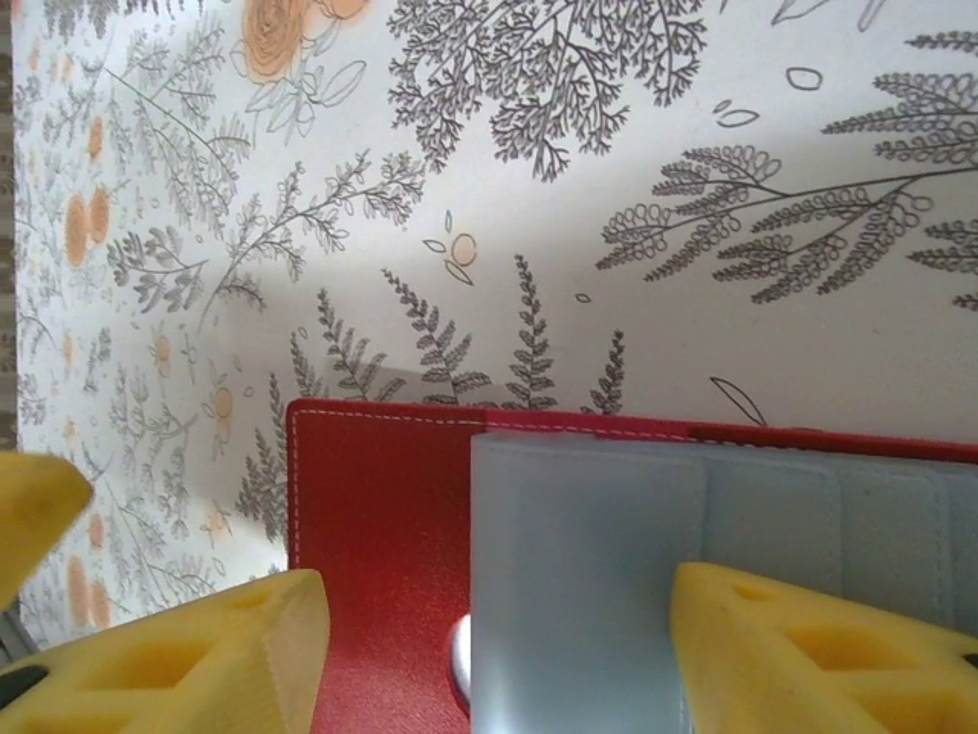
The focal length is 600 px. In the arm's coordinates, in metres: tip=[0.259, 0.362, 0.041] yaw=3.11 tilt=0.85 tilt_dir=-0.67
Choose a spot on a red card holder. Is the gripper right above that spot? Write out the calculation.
Red card holder: at (378, 470)
Where the gripper would land: (541, 577)
Offset right in the image ≈ -0.046 m
Offset up in the image ≈ 0.014 m
Image right, in the arm's axes = (cos(yaw), sin(yaw)) = (cos(3.11), sin(3.11)) = (-1.000, 0.032)
Image up, in the arm's axes = (-sin(yaw), cos(yaw)) = (-0.032, -1.000)
Move = offset right × image right + offset up × image up = -0.046 × (-1.000, 0.032) + 0.014 × (-0.032, -1.000) = (0.046, -0.015) m
Goal = tip + move = (0.259, 0.362) + (0.046, -0.015) = (0.305, 0.347) m
Distance to move = √(0.046² + (-0.015)²) = 0.048 m
Lined up (within 0.02 m)? 0.048 ≥ 0.02, so no
